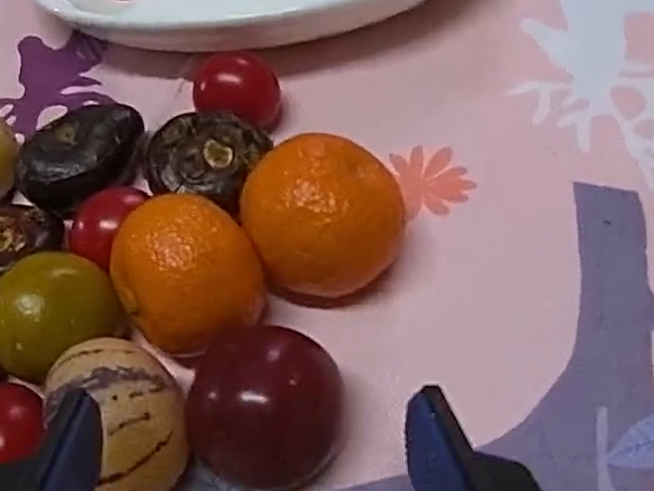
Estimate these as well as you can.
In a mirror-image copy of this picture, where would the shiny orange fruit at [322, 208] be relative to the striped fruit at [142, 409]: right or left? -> left
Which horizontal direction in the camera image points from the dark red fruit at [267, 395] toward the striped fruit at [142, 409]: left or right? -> left
